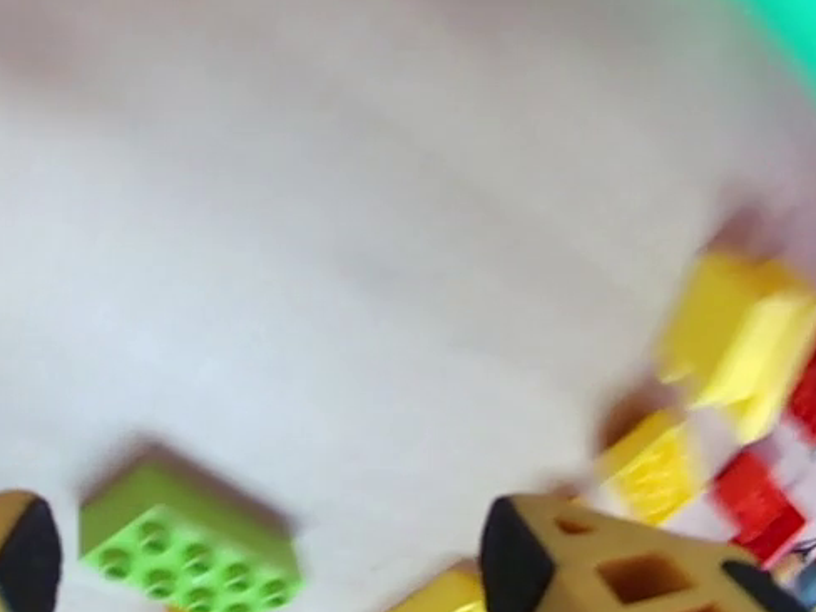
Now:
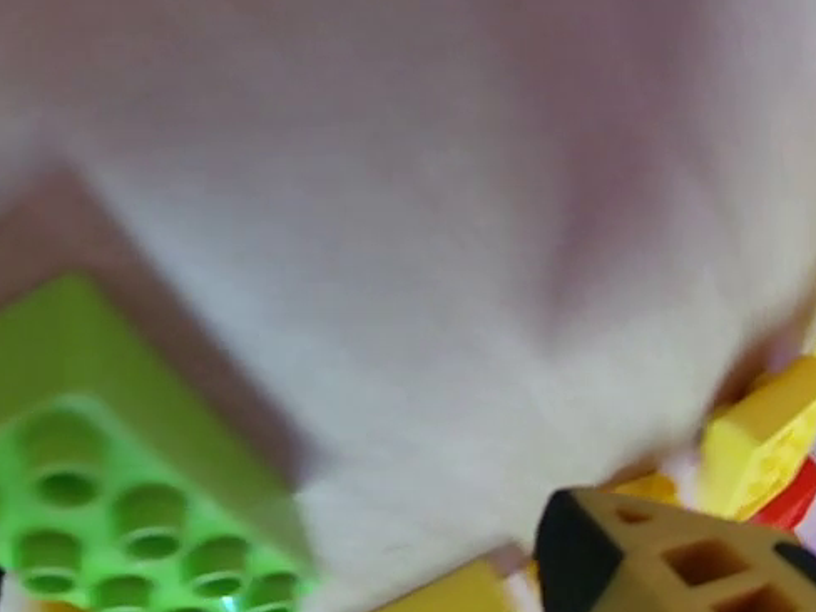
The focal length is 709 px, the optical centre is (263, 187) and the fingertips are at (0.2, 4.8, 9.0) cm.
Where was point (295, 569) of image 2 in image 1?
[283, 575]
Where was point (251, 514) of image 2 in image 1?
[256, 549]
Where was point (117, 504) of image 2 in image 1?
[183, 548]
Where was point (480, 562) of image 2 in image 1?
[450, 571]
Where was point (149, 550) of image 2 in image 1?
[198, 570]
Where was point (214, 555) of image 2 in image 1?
[234, 571]
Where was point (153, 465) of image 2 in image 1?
[194, 530]
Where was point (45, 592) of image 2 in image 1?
[159, 598]
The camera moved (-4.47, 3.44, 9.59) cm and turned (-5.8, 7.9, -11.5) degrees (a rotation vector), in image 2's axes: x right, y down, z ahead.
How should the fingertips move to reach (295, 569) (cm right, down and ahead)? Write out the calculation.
In image 1: (283, 575)
Lens distortion: too large to triangulate
Depth ≈ 9.1 cm
Right of the camera ≈ 0.5 cm
Down from the camera ≈ 5.5 cm
Offset = (right, down, depth) - fingertips = (0.5, 5.5, 9.1) - (0.2, 4.8, 9.0) = (0.3, 0.7, 0.1) cm
Between the fingers? yes
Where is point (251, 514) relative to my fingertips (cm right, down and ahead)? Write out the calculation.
In image 1: (256, 549)
Lens distortion: too large to triangulate
Depth ≈ 8.6 cm
Right of the camera ≈ -0.2 cm
Down from the camera ≈ 4.3 cm
Offset = (right, down, depth) - fingertips = (-0.2, 4.3, 8.6) - (0.2, 4.8, 9.0) = (-0.4, -0.5, -0.4) cm
Between the fingers? yes
